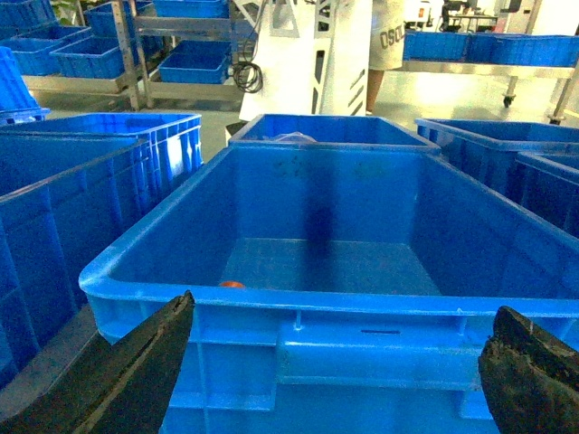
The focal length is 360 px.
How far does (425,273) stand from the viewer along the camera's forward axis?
1.748ft

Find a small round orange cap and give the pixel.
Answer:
(232, 284)

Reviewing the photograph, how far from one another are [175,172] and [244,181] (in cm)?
30.4

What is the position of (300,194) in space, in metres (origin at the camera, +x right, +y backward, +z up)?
(0.009, -0.593, 0.048)

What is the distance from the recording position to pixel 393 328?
0.18m

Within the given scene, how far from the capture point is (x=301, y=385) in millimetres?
199

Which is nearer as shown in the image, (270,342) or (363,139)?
(270,342)

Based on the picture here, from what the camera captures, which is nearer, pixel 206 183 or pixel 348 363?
pixel 348 363

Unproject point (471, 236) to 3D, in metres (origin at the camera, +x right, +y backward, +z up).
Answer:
(0.196, -0.403, -0.014)

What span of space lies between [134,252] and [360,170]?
1.368 feet

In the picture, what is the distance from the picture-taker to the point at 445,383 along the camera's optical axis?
7.10 inches

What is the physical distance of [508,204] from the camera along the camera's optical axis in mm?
341

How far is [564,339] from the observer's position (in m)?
0.19

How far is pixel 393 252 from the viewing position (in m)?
0.59

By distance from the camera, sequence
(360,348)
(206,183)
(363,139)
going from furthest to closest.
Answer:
(363,139) → (206,183) → (360,348)

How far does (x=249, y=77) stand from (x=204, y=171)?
3.010ft

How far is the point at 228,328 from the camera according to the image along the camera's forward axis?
0.19 metres

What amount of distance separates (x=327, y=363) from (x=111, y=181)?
17.17 inches
